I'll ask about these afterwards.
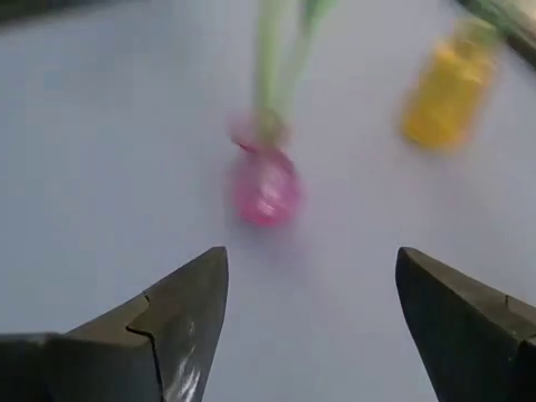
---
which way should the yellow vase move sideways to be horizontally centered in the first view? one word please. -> left
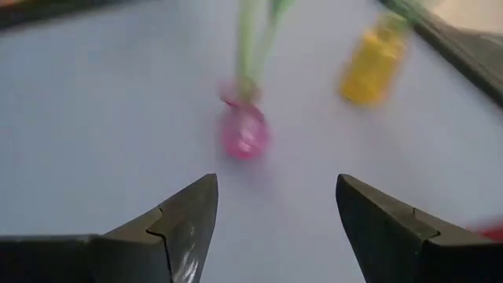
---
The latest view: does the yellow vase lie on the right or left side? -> right
